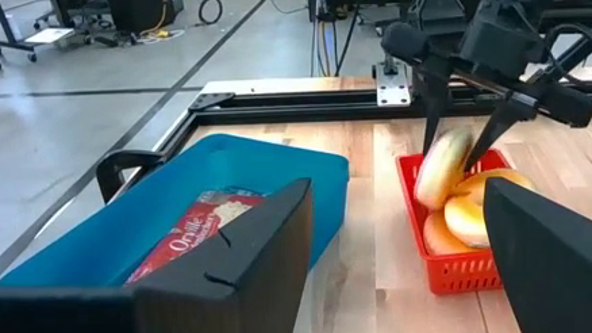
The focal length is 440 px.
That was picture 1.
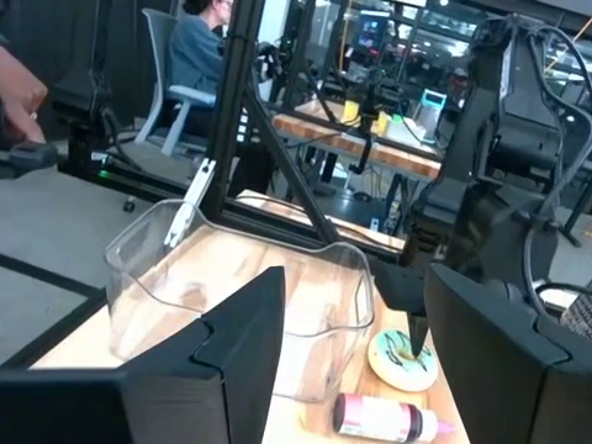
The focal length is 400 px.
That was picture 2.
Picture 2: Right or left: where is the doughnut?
right
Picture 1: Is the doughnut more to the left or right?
right
